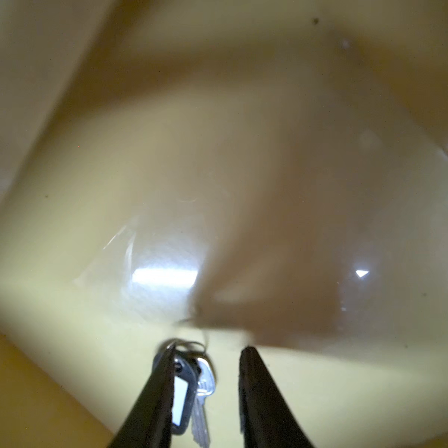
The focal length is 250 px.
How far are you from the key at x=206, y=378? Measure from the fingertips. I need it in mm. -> About 27 millimeters.
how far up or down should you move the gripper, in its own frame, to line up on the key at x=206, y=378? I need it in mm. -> 25 millimeters down.
